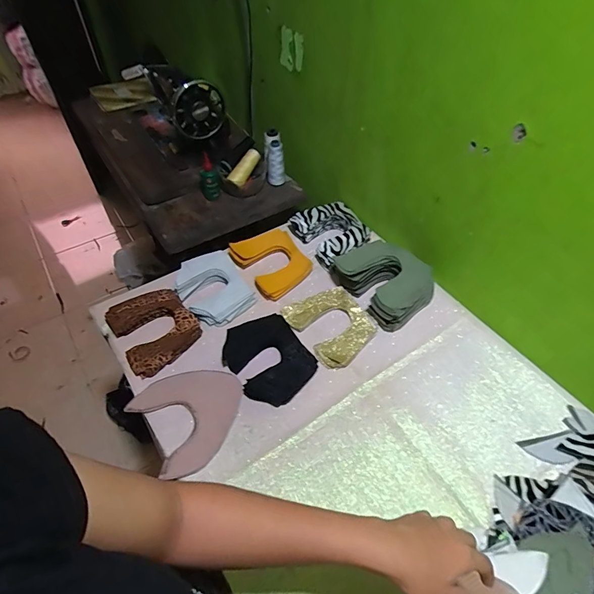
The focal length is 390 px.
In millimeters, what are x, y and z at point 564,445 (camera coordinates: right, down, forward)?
(406, 225, 596)

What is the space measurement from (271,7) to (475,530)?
113.3cm

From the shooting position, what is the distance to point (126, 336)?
2.423 ft

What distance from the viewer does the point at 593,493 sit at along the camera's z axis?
21.22 inches

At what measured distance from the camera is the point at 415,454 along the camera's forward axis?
0.602 metres

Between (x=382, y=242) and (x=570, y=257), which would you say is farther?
(x=382, y=242)

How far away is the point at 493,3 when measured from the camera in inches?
20.38

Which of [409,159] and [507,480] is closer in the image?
[507,480]

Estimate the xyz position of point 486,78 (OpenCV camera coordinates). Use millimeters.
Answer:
(273, -316, 567)

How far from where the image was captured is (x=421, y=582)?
1.116 feet

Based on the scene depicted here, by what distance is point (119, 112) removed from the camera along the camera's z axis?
1329 millimetres

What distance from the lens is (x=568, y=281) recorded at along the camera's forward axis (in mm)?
582

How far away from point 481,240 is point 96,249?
202.8cm

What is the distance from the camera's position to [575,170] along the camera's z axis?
0.509m

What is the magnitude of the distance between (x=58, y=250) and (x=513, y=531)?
231.5cm

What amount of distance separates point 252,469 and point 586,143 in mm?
624

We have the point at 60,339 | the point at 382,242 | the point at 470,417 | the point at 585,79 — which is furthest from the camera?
the point at 60,339

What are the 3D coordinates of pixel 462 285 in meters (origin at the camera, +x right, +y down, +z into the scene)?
(0.323, -0.023, 0.767)

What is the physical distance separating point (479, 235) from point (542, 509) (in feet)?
1.397

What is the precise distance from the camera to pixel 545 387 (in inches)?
26.29

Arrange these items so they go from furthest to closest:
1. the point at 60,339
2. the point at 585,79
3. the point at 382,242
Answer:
the point at 60,339, the point at 382,242, the point at 585,79

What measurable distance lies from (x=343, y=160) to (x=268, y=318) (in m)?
0.454

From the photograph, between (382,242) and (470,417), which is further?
(382,242)
